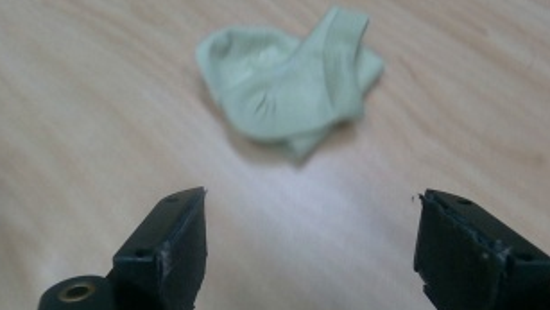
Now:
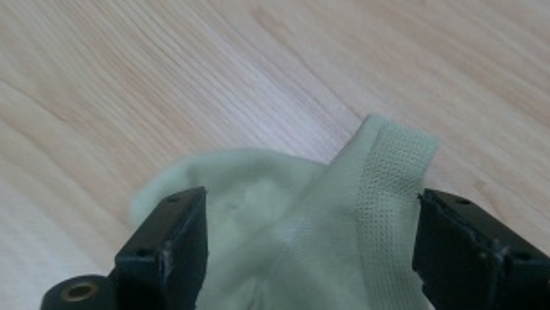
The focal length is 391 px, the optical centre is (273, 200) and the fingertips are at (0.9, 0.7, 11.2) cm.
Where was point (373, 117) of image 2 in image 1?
[332, 10]
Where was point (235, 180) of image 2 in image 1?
[254, 45]
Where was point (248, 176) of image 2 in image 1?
[261, 43]
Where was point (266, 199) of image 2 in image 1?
[272, 57]
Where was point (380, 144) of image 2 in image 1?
[335, 22]
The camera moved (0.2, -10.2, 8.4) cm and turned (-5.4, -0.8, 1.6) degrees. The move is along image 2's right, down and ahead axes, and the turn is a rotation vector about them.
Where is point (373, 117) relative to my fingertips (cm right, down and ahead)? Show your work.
In image 1: (332, 10)
Lens distortion: small
Without the rotation = (332, 10) rotated by (5.4, 0.8, -1.6) degrees = (335, -40)
Shift in y = -40 - 117 = -157 px
Pixels from centre = -40 - 200 = -240 px
Depth = (focal length * move down - pixels from centre * move ahead) / shift = (391 * (-10.2) - (-240) * 8.4) / (-157) = (-3988.2 - (-2016)) / (-157) = -1972.2 / (-157) = 12.6 cm
Right of the camera = (x - centre x) * depth / focal length = (373 - 273) * 12.6 / 391 = 3.2 cm
Down from the camera = (y - centre y) * depth / focal length = (117 - 200) * 12.6 / 391 = -2.7 cm
From the fingertips = (right, down, depth) - fingertips = (3.2, -2.7, 12.6) - (0.9, 0.7, 11.2) = (2.3, -3.4, 1.4) cm
Between the fingers? no
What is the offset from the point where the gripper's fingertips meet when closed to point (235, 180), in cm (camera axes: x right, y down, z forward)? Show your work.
In image 1: (254, 45)
Lens distortion: small
Without the rotation = (254, 45) rotated by (5.4, 0.8, -1.6) degrees = (254, 1)
Shift in y = 1 - 180 = -179 px
Pixels from centre = 1 - 200 = -199 px
Depth = (focal length * move down - pixels from centre * move ahead) / shift = (391 * (-10.2) - (-199) * 8.4) / (-179) = (-3988.2 - (-1671.6)) / (-179) = -2316.6 / (-179) = 12.9 cm
Right of the camera = (x - centre x) * depth / focal length = (235 - 273) * 12.9 / 391 = -1.3 cm
Down from the camera = (y - centre y) * depth / focal length = (180 - 200) * 12.9 / 391 = -0.7 cm
From the fingertips = (right, down, depth) - fingertips = (-1.3, -0.7, 12.9) - (0.9, 0.7, 11.2) = (-2.2, -1.4, 1.7) cm
Between the fingers? no
